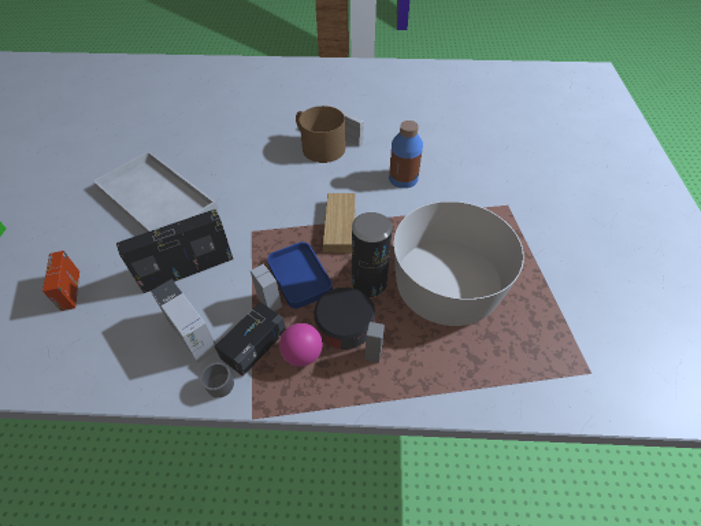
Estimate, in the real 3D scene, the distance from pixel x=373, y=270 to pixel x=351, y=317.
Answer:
0.070 m
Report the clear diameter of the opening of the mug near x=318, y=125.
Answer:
0.082 m
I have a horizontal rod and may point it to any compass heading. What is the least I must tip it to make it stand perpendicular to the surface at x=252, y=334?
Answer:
89 deg
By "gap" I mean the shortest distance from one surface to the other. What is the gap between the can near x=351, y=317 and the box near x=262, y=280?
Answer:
0.054 m
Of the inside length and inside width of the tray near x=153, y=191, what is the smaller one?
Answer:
0.107 m
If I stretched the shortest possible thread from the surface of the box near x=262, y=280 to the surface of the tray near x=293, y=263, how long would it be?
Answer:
0.010 m
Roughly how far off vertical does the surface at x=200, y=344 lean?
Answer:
0 deg
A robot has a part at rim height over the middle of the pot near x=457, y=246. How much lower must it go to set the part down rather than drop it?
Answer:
0.080 m
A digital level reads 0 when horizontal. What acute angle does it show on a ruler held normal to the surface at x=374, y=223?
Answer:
90 deg
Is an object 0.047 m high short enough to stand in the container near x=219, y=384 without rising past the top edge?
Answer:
No
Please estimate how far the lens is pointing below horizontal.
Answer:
52 deg
